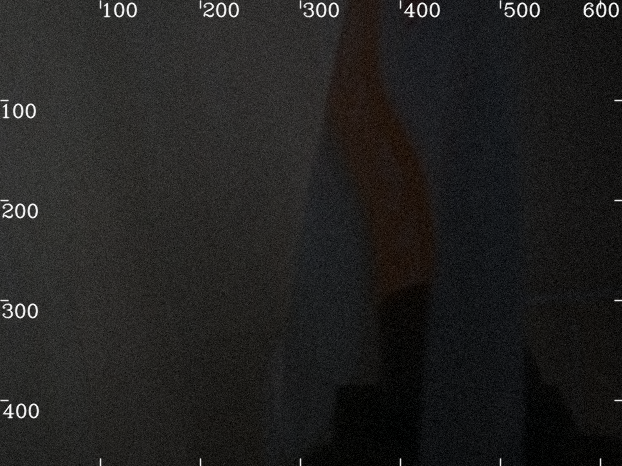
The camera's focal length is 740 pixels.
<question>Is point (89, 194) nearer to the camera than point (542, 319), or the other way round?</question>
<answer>point (542, 319)</answer>
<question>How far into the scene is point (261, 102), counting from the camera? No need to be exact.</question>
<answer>around 13in</answer>
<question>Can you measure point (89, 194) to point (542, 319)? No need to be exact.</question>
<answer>around 8in</answer>
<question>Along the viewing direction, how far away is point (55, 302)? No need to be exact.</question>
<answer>around 12in</answer>
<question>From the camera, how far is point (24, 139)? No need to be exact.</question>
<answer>around 13in</answer>
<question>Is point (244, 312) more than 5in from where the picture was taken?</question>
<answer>yes</answer>
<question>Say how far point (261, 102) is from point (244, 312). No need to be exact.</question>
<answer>around 4in</answer>
